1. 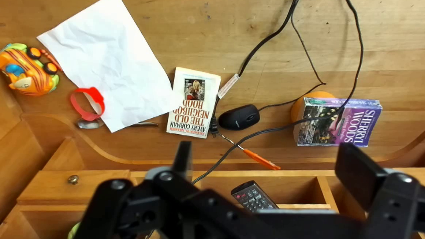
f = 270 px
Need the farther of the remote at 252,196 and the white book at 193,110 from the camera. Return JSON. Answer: {"answer": "white book"}
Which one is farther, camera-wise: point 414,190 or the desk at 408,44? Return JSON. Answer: {"answer": "desk at 408,44"}
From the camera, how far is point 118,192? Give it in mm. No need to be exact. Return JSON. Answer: {"answer_mm": 103}
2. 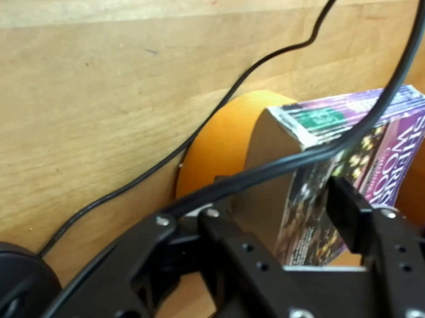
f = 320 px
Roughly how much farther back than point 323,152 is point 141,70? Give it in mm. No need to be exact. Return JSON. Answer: {"answer_mm": 28}
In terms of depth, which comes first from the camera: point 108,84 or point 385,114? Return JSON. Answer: {"answer": "point 108,84"}
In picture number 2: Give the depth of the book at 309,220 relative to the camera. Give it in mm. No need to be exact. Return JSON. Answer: {"answer_mm": 158}
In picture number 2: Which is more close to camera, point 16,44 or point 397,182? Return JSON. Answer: {"answer": "point 16,44"}
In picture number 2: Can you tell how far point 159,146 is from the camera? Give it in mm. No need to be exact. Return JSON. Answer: {"answer_mm": 181}
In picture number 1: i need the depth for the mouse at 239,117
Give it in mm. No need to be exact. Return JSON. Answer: {"answer_mm": 663}
